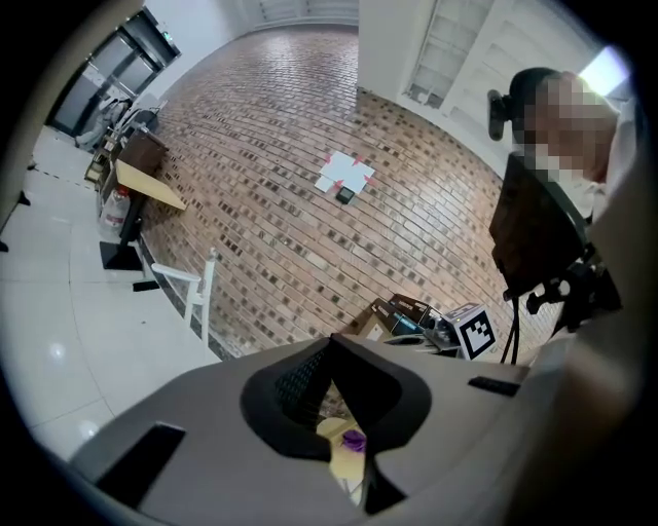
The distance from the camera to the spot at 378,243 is 0.872 metres.
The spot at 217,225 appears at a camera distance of 0.962 metres.
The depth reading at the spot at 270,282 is 0.903 metres.
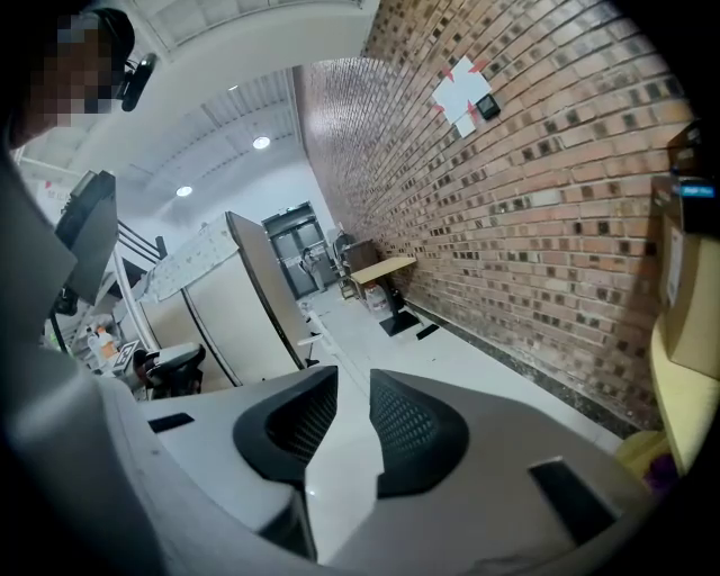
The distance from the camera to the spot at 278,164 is 5.260 metres.
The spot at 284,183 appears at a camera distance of 5.457 metres.
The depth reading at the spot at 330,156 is 2.818 metres.
